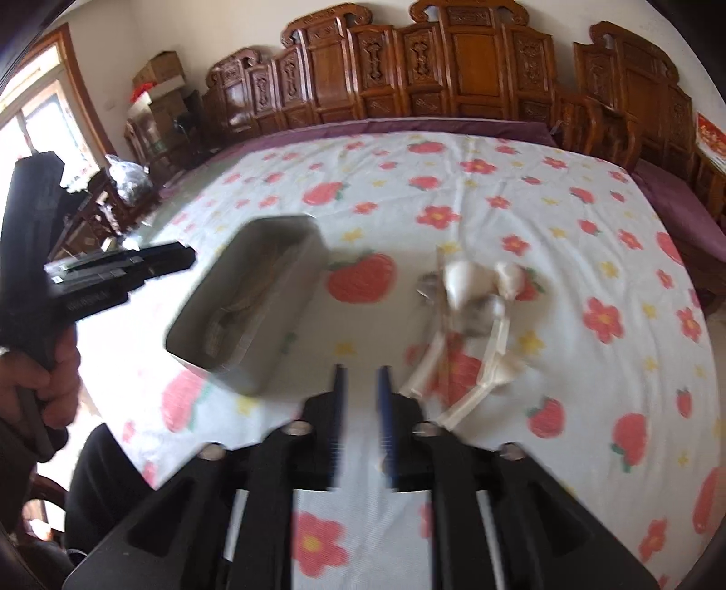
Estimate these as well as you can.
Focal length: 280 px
[request] What depth would a depth sensor at the camera report for pixel x=328, y=135?
Options: 1.840 m | 1.037 m | 0.329 m | 0.584 m
[reply] 1.037 m
[request] checking depth order, pixel x=292, y=210 or pixel x=355, y=337 nearer the camera?
Options: pixel x=292, y=210 | pixel x=355, y=337
[reply] pixel x=355, y=337
[request] How much is the distance from pixel x=292, y=210 to pixel x=195, y=98?
Options: 1.985 m | 0.342 m | 1.105 m | 0.615 m
[reply] 1.985 m
[request] Range to pixel x=381, y=282?
Options: 0.297 m | 0.193 m | 0.456 m
[reply] 0.297 m
